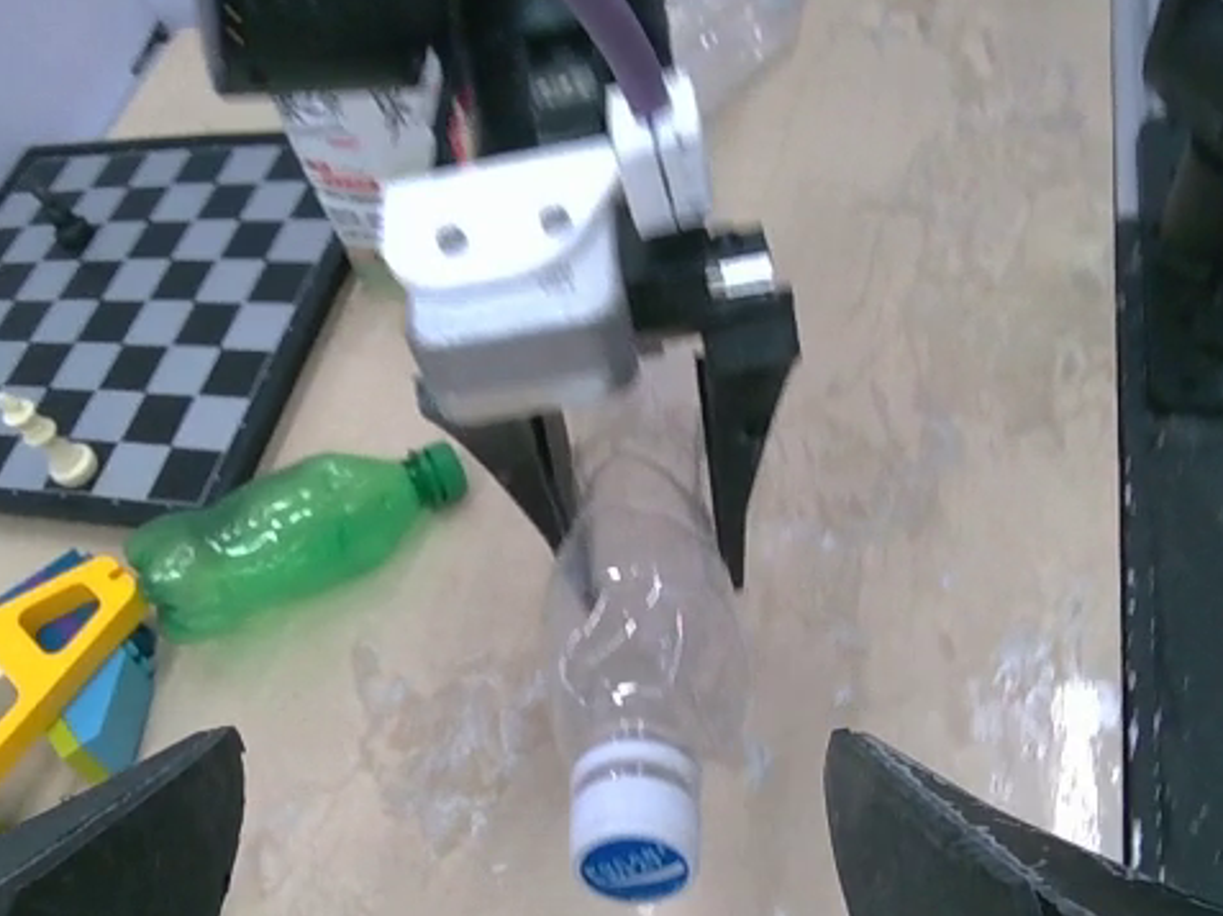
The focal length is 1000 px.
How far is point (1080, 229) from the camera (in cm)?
52.2
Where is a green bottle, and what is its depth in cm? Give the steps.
Pixel: (321, 522)
Edges: (144, 594), (460, 466)
Size in pixels = √((460 - 144)² + (594 - 466)²) = 341 px
Physical size ≈ 15.8 cm
Depth = focal length × physical size / size in pixels = 1000 × 15.8 / 341 = 46.3 cm
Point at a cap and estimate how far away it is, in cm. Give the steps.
Pixel: (634, 817)
Edges: (635, 740), (635, 901)
Size in pixels = 901 - 740 = 161 px
Physical size ≈ 3.7 cm
Depth = focal length × physical size / size in pixels = 1000 × 3.7 / 161 = 23.0 cm
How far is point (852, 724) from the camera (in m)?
0.416
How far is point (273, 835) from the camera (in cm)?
44.4
